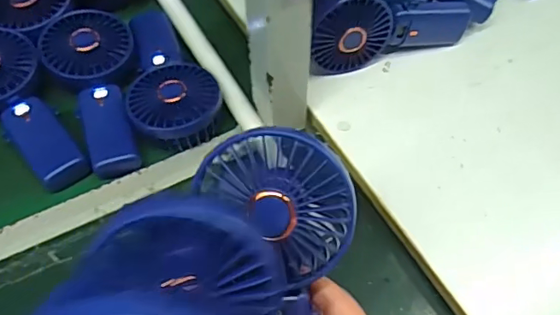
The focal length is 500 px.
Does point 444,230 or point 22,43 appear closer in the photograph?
point 444,230

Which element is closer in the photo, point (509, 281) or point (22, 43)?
point (509, 281)

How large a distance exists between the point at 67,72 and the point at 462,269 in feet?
1.347

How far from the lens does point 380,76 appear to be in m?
0.525

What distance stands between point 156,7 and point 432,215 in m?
0.386

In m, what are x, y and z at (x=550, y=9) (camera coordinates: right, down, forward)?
(0.323, -0.175, 0.583)

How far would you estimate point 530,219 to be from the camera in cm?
42.2

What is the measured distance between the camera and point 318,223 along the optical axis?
26.3 centimetres

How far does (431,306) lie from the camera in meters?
0.403

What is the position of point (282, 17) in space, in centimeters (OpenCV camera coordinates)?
(0.4, -10.0, 37.3)

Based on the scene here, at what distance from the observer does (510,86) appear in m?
0.522

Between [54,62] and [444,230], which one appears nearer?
[444,230]

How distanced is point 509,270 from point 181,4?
44.0 centimetres

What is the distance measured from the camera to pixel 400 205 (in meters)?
0.437

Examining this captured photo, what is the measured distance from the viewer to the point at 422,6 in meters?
0.505

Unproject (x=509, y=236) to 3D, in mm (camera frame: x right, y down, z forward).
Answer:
(200, 69, 413)

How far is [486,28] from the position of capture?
0.559m

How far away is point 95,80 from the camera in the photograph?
0.517m

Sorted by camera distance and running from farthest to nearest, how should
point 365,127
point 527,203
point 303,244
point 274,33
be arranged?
point 365,127 > point 527,203 > point 274,33 > point 303,244

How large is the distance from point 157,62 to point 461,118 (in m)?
0.314

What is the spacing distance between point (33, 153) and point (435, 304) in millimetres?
378

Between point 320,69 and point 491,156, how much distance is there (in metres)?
0.188

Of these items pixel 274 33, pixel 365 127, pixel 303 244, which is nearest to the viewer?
pixel 303 244
